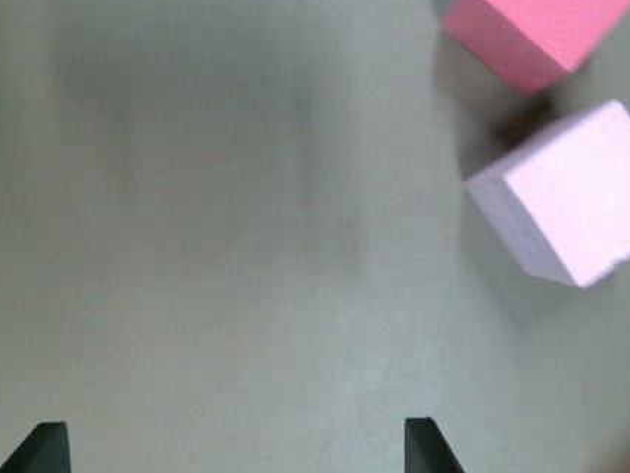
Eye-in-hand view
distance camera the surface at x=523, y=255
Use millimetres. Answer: 303 mm
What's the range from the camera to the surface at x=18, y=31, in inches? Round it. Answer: 12 in
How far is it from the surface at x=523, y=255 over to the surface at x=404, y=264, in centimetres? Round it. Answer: 6 cm
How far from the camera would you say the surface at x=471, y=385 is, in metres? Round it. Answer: 0.32 m
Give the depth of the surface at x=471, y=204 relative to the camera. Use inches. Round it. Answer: 12 in
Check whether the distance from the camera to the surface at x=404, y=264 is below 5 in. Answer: no
